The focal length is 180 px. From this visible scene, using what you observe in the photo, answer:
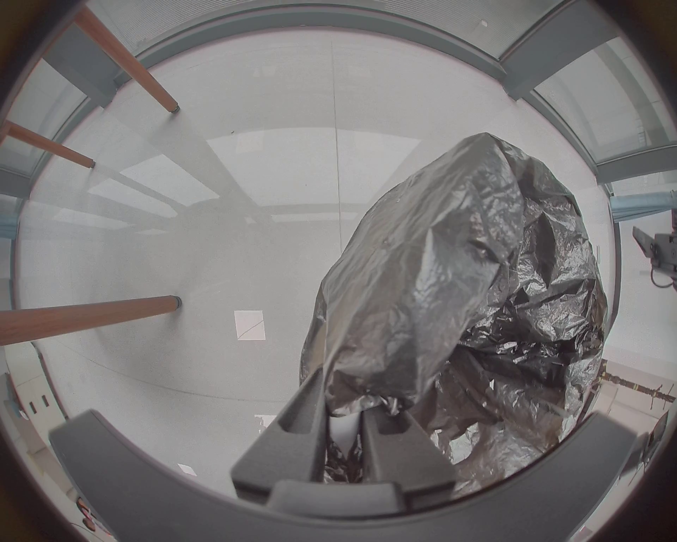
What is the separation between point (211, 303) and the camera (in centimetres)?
25.6

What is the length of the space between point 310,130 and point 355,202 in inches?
5.84

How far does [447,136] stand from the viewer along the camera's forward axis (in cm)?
28.8

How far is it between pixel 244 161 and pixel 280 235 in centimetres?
14.0

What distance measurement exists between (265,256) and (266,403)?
26.2cm

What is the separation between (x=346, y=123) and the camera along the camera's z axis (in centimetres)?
26.3

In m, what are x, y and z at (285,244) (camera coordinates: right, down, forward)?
(-0.079, -0.039, 0.264)

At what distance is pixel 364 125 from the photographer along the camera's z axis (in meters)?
0.27

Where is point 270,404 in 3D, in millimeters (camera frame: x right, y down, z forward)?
(-124, 242, 273)

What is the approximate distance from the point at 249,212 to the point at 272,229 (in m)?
0.05

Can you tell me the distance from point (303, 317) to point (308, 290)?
4.4cm

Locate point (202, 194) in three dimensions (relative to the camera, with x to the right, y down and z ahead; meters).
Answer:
(-0.224, -0.123, 0.242)

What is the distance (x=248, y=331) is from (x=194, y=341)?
4.46 inches

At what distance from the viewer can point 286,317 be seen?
0.27 m

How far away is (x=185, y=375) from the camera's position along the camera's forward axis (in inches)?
9.96

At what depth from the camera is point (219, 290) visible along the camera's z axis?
10.10 inches

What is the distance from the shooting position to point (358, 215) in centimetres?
28.3

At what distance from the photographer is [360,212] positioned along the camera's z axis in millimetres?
280
